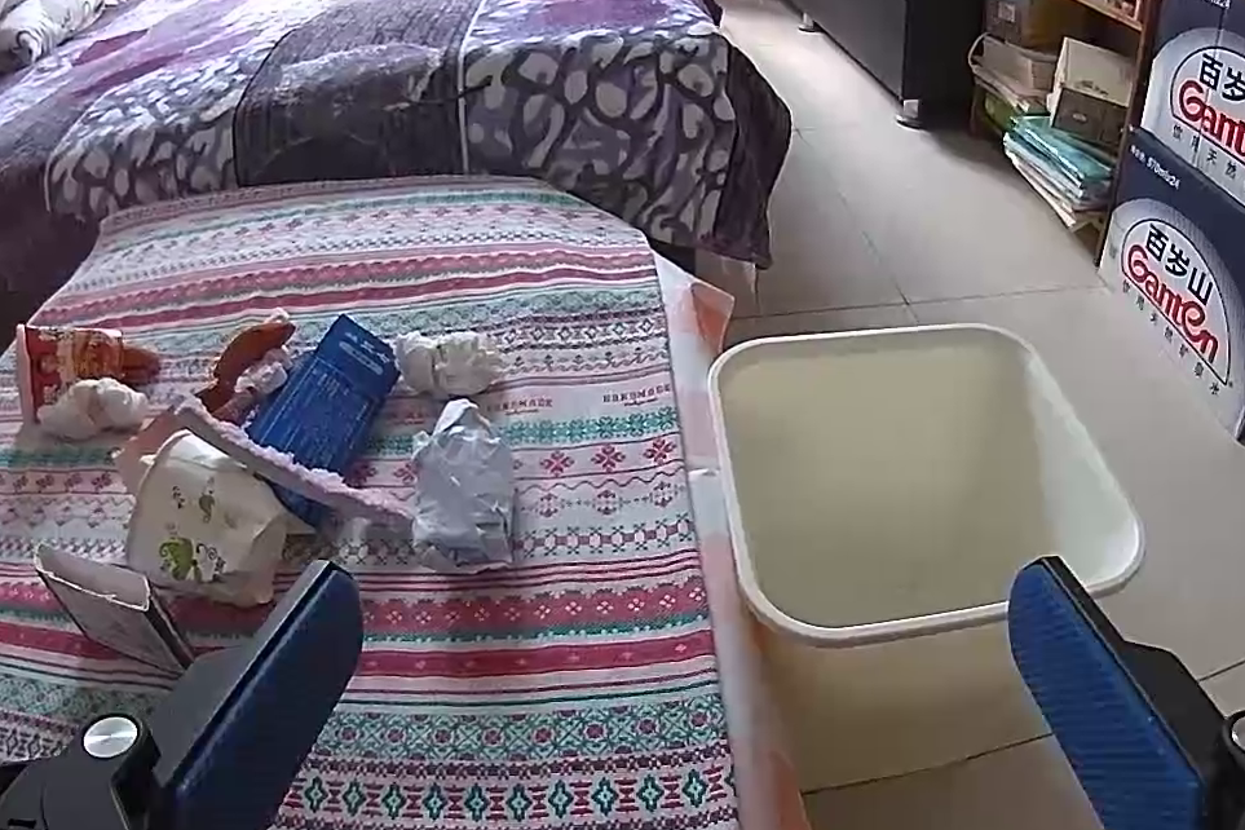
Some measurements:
How much distance separates the camera from the crumpled wrapper at pixel (466, 486)?
Answer: Somewhere near 363 mm.
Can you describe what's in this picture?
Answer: A gripper with two blue-padded fingers is over a patterned cloth holding crumpled paper, packaging and other scraps, with a bin beside it and a bed behind.
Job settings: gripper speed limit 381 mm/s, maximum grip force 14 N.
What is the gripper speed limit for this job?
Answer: 381 mm/s
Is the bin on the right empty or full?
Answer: The bin looks empty.
Measure the width of the crumpled wrapper at pixel (466, 486) from the image.
Answer: 50 mm or so.
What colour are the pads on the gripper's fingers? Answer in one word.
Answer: Blue
